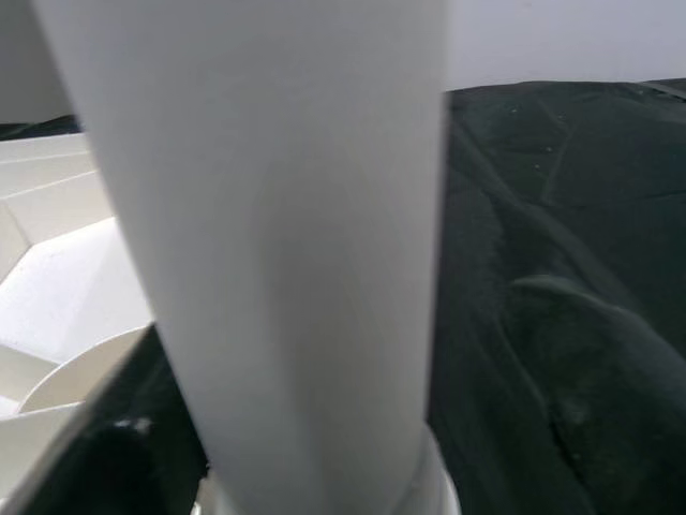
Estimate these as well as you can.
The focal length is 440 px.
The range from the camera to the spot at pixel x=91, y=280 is 0.264 meters.
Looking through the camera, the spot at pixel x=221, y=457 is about 0.065 meters away.
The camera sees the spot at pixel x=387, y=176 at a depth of 0.051 meters.
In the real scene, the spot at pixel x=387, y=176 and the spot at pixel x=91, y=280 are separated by 0.267 meters, point to point.
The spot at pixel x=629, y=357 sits 0.067 meters from the camera.
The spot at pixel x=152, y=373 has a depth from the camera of 0.062 meters.
